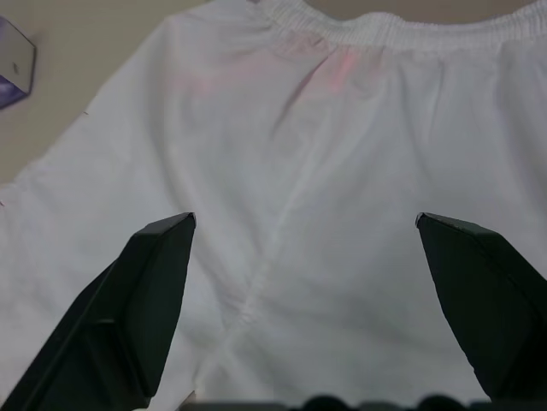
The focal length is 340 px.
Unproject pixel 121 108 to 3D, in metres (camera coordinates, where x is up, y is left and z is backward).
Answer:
(0.089, 0.137, -0.303)

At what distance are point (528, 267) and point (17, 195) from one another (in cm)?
35.8

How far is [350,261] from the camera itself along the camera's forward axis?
0.604 ft

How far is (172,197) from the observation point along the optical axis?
0.229 m

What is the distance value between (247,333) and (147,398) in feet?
0.361

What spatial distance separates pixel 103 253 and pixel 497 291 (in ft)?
0.741

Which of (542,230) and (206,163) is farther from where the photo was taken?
(206,163)

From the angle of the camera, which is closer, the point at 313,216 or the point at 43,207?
the point at 313,216

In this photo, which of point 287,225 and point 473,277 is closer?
point 473,277

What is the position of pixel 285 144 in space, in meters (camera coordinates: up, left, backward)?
(0.043, -0.009, -0.235)

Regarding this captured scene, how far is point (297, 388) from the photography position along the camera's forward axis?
6.39 inches

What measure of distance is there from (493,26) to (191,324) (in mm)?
271

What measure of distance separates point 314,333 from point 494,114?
163 mm

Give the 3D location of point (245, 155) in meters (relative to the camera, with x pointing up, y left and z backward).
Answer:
(0.036, 0.019, -0.241)

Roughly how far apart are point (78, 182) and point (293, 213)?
7.36 inches

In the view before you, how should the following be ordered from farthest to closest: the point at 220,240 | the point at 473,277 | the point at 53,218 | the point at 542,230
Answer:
the point at 53,218
the point at 220,240
the point at 542,230
the point at 473,277

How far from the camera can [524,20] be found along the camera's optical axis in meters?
0.218

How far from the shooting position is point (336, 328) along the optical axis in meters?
0.169

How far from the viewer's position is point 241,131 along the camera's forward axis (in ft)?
0.825

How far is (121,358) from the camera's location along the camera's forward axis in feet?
0.207

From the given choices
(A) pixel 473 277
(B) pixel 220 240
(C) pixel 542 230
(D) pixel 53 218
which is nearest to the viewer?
(A) pixel 473 277

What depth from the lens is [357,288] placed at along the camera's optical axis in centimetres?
17.6

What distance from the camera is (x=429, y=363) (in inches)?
5.90
